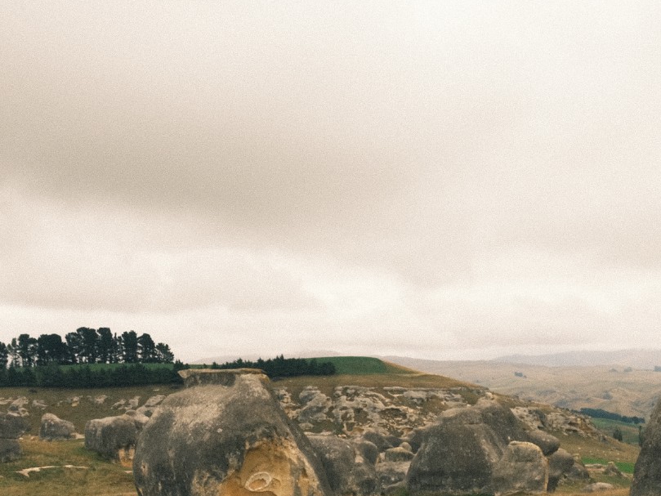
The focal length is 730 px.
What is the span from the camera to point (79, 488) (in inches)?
1833

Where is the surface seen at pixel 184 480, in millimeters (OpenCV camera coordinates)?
(-5129, 8569, 26359)

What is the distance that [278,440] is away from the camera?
89.4ft

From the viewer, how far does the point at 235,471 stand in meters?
26.5

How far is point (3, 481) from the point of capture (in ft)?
156

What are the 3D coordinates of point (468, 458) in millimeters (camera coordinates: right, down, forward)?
(8469, 12900, 41974)

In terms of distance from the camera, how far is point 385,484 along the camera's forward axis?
1781 inches

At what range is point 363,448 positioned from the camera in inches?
2119

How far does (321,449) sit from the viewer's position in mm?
41155

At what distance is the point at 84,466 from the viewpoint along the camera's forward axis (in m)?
53.4

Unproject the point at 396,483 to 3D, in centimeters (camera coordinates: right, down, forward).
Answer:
(443, 1535, 4515)

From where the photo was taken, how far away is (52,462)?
54512mm
